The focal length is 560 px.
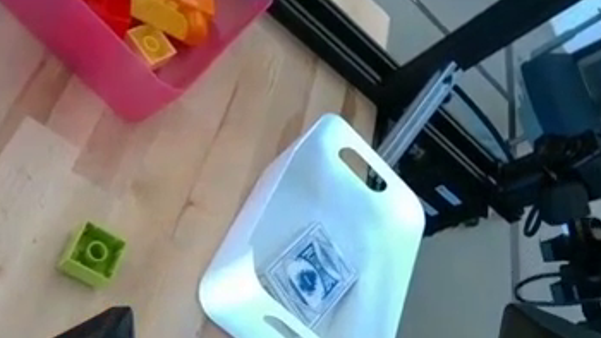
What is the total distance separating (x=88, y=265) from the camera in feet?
1.139

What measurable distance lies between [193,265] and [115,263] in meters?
0.076

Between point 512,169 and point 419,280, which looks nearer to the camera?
point 512,169

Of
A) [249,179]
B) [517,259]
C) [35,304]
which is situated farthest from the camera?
[517,259]

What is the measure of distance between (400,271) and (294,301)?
96mm

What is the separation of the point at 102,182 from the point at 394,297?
246mm

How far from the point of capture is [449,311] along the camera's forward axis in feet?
6.851

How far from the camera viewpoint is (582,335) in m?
0.089

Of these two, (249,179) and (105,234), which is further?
(249,179)

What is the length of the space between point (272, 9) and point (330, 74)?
0.320ft

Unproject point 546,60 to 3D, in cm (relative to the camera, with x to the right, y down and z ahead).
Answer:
(101.9, -44.2, 241.9)

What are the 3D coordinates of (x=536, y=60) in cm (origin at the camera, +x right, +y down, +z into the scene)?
(96.8, -43.8, 239.7)

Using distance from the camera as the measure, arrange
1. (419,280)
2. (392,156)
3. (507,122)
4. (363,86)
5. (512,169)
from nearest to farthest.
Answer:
(392,156), (363,86), (512,169), (419,280), (507,122)

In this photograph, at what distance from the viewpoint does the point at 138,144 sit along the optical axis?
0.433 meters

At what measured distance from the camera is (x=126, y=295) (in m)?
0.372

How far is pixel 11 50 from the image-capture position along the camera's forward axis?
15.47 inches

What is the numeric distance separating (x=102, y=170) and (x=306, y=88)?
0.897 feet

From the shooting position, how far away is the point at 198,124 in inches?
19.09

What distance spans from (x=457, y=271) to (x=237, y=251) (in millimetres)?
1995

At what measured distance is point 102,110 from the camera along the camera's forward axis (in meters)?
0.424

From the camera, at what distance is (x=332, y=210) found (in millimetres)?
528

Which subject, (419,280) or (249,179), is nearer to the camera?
(249,179)

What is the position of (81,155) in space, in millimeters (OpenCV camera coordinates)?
(-158, -10, 395)
